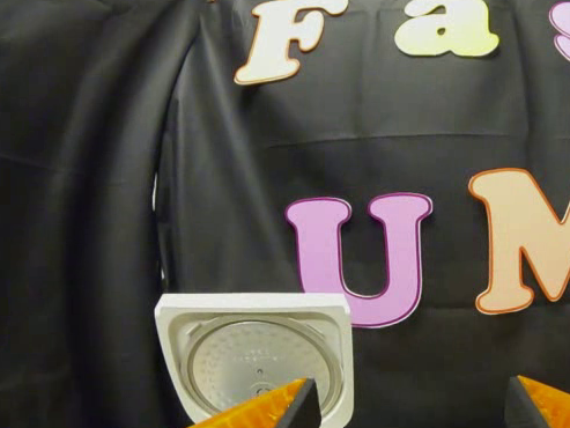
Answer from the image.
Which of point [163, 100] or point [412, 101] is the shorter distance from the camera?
Point [412, 101].
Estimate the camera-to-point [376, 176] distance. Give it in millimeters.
689 mm.
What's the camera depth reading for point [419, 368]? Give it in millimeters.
612 mm.
